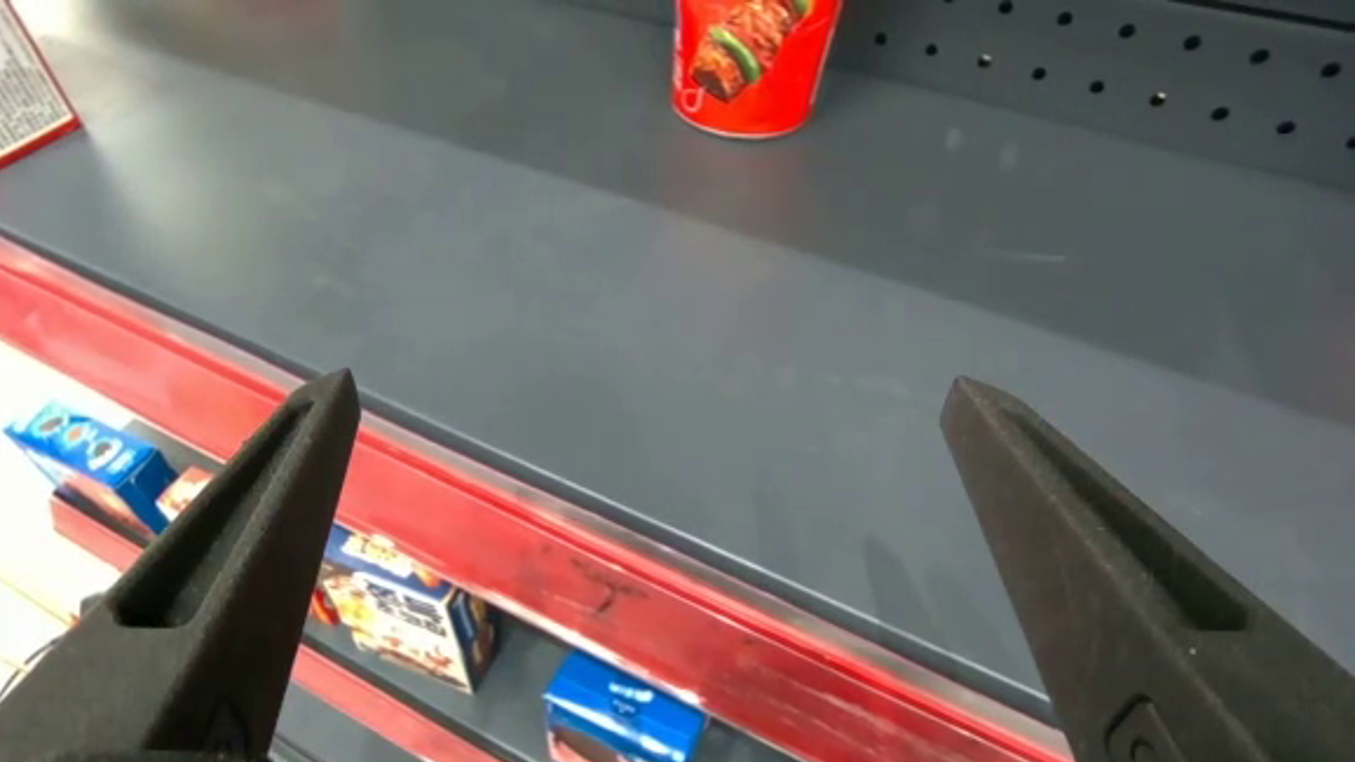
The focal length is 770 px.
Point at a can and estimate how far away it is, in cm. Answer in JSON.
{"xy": [749, 43], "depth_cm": 31.2}
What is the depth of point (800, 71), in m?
0.32
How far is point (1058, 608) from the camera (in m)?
0.09
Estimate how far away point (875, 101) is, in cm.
36.1
